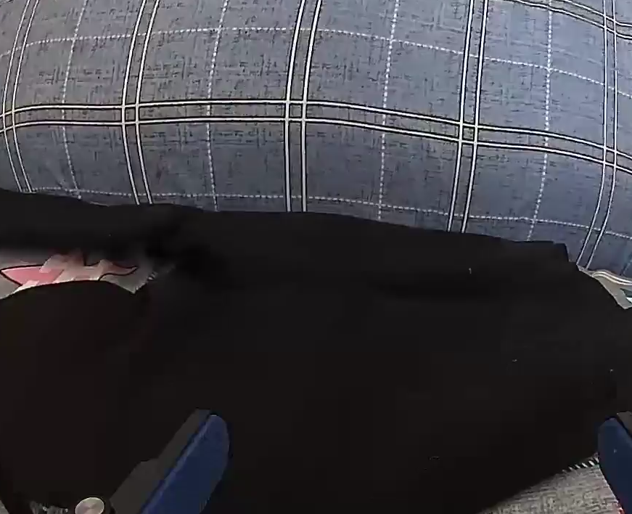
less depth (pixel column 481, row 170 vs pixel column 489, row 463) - Pixel column 489, row 463.
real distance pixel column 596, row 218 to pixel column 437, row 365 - 32.6 cm.
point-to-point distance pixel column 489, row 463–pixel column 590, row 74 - 40.8 cm.
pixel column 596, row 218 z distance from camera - 39.8 cm.
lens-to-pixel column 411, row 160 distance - 39.6 cm.
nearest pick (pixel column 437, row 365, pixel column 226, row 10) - Pixel column 437, row 365.
